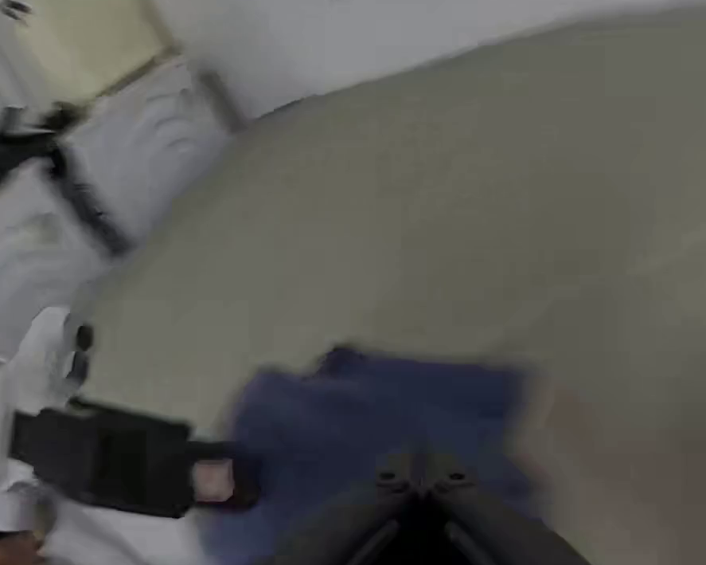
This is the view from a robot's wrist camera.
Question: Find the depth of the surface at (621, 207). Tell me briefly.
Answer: I'd estimate 0.348 m.

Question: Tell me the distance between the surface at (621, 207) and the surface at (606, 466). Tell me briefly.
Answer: About 0.238 m apart.

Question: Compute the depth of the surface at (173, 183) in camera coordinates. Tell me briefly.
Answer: Approximately 1.333 m.

